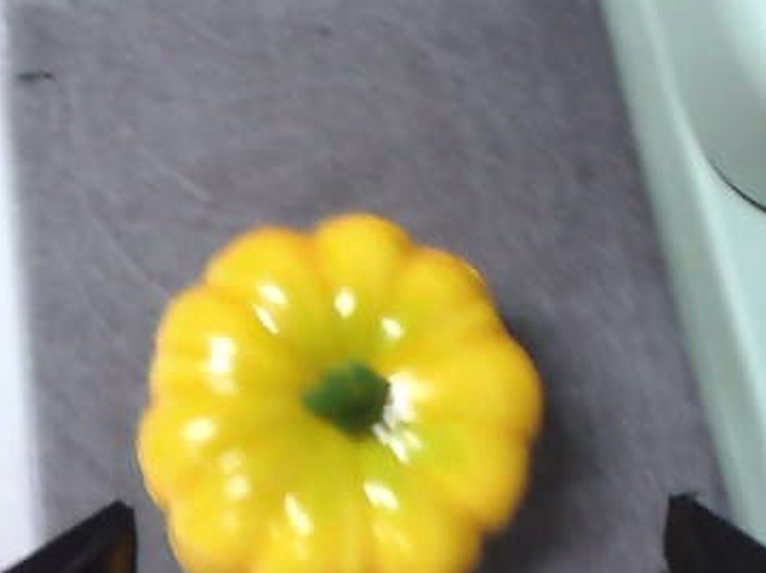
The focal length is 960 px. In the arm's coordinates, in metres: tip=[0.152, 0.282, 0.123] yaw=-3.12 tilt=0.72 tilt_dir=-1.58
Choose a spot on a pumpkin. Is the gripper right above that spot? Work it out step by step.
Pumpkin: at (343, 411)
Going straight down, the gripper lands at: (396, 561)
Error right in the picture ~ -0.009 m
Error up in the picture ~ 0.025 m
Picture right, in the arm's axes = (cos(yaw), sin(yaw)) = (cos(-3.12), sin(-3.12)) = (-1.000, -0.022)
Picture up, in the arm's axes = (-sin(yaw), cos(yaw)) = (0.022, -1.000)
Move = error right * picture right + error up * picture up = -0.009 * (-1.000, -0.022) + 0.025 * (0.022, -1.000) = (0.010, -0.025) m
New position = tip + move = (0.152, 0.282) + (0.010, -0.025) = (0.162, 0.257) m
Distance to move = sqrt(0.010**2 + (-0.025)**2) = 0.027 m
Lined up (within 0.02 m)? 0.027 >= 0.02, so no
